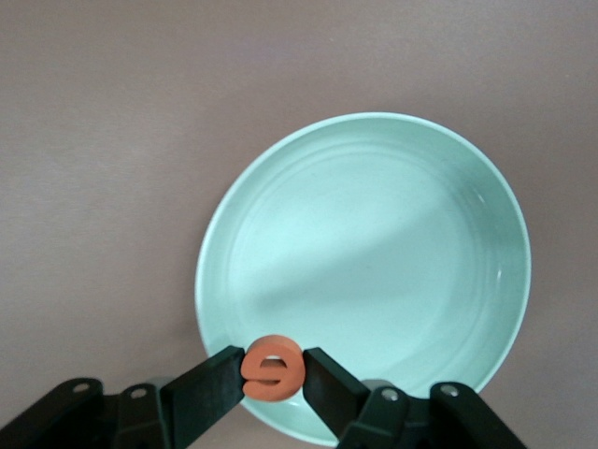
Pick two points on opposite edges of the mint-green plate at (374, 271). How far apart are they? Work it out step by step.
Actual size ≈ 19.3 cm
Edge pixels: (213, 216), (530, 279)
Size in pixels = √((530 − 213)² + (279 − 216)²) = 323 px
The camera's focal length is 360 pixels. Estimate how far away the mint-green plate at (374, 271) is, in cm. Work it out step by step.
Distance from the camera = focal length × actual size / size in pixels = 360 × 19.3 / 323 = 21.5 cm
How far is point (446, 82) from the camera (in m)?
0.222
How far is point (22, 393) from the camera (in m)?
0.215
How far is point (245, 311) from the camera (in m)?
0.216
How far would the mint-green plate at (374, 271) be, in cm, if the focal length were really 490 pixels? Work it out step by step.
Distance from the camera = focal length × actual size / size in pixels = 490 × 19.3 / 323 = 29.3 cm
